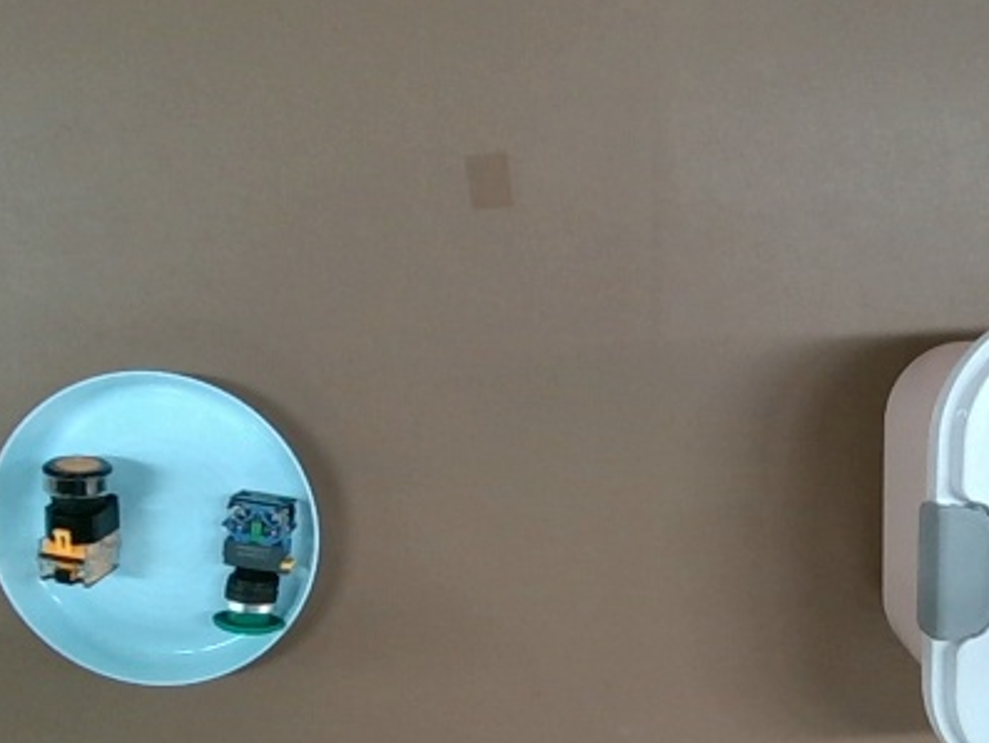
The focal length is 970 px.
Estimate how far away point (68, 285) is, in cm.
53.7
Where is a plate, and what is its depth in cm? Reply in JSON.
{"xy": [185, 442], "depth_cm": 55.6}
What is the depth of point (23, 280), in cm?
53.5
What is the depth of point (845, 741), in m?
0.627
